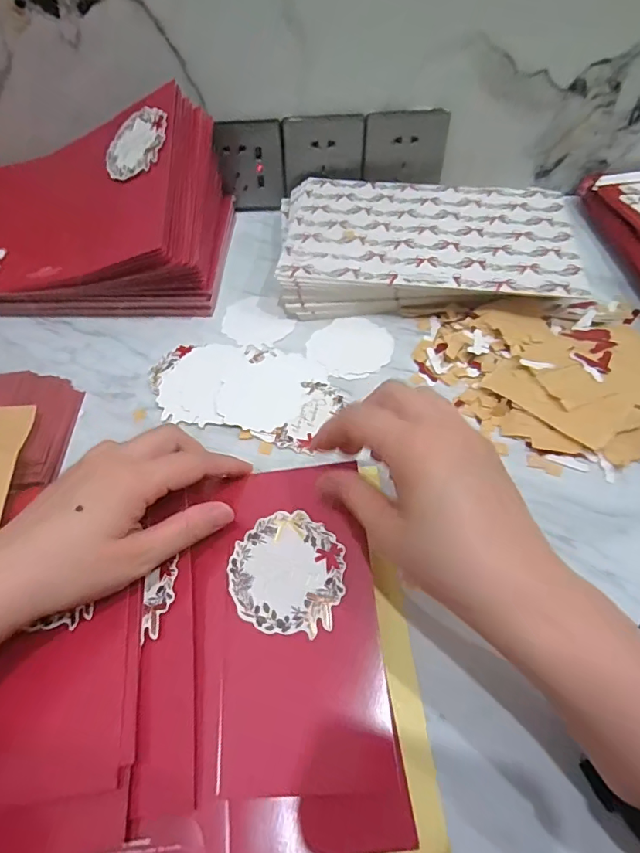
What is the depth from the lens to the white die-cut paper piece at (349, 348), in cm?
41.7
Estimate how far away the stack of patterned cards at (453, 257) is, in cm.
46.7
